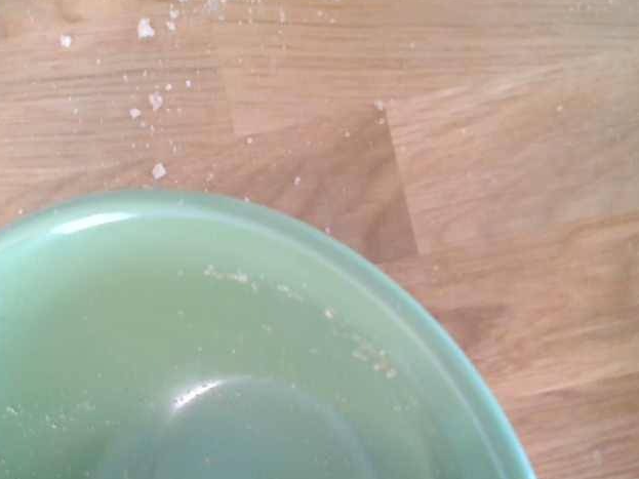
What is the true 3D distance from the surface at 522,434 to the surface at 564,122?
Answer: 3.9 in
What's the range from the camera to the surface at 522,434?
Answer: 7.7 in
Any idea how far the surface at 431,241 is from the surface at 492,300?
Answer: 1.0 in
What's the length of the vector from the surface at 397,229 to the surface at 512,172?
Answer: 1.6 in
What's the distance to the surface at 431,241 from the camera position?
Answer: 7.9 in
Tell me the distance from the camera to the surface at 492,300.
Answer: 7.8 in
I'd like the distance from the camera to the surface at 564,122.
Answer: 7.9 in
